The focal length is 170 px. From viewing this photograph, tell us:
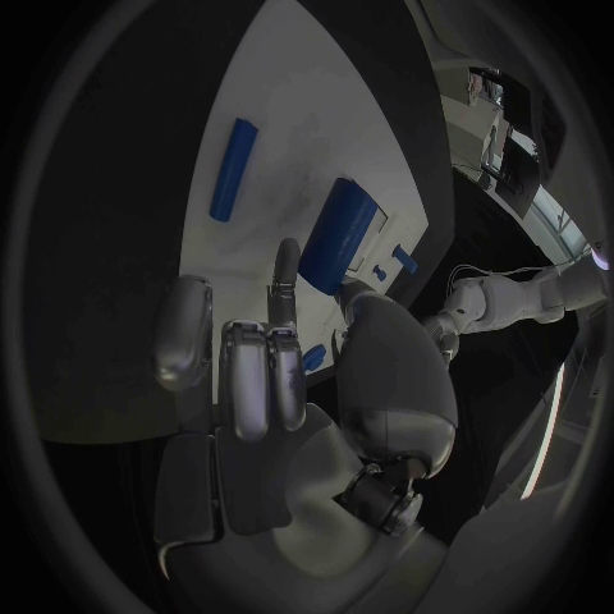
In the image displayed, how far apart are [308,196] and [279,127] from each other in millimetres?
54

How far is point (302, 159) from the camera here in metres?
0.113

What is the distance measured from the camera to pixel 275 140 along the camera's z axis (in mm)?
96

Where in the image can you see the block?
(337, 236)

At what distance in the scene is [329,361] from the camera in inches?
17.32

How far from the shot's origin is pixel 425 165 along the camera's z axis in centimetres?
18.6

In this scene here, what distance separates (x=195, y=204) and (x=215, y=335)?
100 millimetres

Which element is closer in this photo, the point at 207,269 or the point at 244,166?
the point at 244,166

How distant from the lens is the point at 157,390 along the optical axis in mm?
167

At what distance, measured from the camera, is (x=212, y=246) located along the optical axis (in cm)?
11.8

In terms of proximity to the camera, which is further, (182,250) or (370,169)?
(370,169)

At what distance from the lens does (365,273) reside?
0.250 meters

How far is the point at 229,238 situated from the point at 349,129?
0.407 feet

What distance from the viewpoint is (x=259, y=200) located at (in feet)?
0.383

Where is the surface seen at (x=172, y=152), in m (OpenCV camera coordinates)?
(-0.077, -0.073, 0.068)

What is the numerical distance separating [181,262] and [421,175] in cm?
31.4

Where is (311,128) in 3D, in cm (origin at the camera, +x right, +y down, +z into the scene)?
(0.6, -10.5, 10.1)
